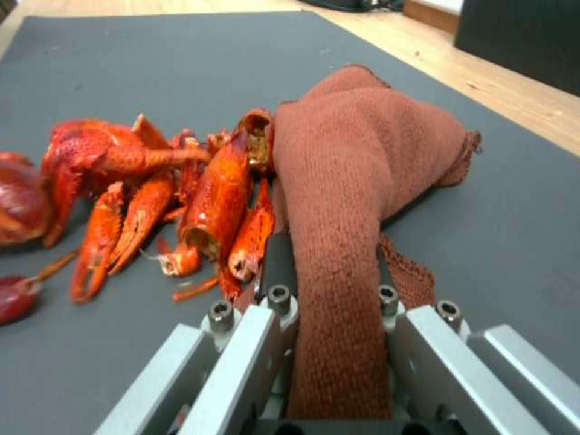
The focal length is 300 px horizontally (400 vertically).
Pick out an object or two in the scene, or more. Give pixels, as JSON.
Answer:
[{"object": "cloth", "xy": [356, 182]}]

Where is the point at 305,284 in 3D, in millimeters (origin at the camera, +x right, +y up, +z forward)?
(5, -15, 90)

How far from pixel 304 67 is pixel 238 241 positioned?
224mm

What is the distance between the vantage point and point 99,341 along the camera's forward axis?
0.346ft

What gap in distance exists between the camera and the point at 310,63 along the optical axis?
32.4 centimetres

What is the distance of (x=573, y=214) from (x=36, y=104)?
1.189ft

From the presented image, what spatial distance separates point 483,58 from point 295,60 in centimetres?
27.7

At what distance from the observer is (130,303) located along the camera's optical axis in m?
0.118

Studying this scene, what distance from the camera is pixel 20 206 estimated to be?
0.127 m

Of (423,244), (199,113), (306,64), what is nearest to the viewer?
(423,244)

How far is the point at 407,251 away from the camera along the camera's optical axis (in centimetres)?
14.8

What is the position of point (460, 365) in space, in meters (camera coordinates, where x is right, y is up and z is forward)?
(0.036, -0.023, 0.062)

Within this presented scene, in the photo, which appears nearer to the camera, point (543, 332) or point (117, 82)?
point (543, 332)

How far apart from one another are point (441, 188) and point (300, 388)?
0.151m

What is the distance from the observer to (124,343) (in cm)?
10.6

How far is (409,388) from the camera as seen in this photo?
0.258ft

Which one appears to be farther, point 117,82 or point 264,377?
point 117,82

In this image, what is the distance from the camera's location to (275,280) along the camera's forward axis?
0.097 m
